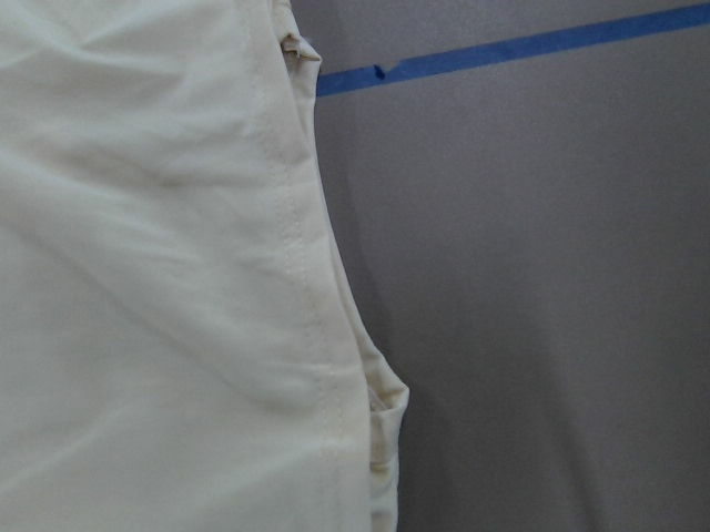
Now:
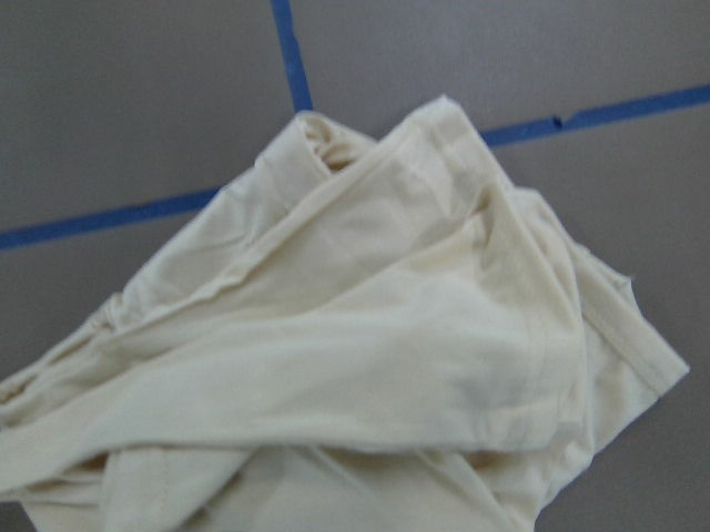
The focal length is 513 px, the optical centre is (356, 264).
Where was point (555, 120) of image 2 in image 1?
[376, 70]
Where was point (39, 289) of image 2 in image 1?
out of view
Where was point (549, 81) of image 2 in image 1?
[373, 27]
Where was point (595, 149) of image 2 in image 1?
[420, 104]
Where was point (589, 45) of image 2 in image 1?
out of view
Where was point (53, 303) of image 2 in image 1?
out of view
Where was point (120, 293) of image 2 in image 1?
out of view
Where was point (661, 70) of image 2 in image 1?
[503, 16]
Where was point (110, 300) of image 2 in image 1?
out of view
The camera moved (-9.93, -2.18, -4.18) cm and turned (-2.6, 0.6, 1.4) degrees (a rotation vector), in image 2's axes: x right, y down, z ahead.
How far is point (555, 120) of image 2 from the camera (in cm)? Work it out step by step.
In image 1: (376, 70)
Lens distortion: small
With the camera's turn undone = (376, 70) rotated by (2.6, -0.6, -1.4) degrees = (366, 43)
Disparity in x = 366 − 555 = -189 px
Pixels from centre = 366 − 356 = 10 px
Depth = (focal length × move right − pixels from centre × move ahead) ÷ disparity = (513 × (-9.93) − 10 × (-4.18)) ÷ (-189) = (-5094.09 − (-41.8)) ÷ (-189) = -5052.29 ÷ (-189) = 26.7 cm
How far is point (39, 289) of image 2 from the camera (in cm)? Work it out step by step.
In image 1: out of view, so can't triangulate
Depth ≈ 26.8 cm
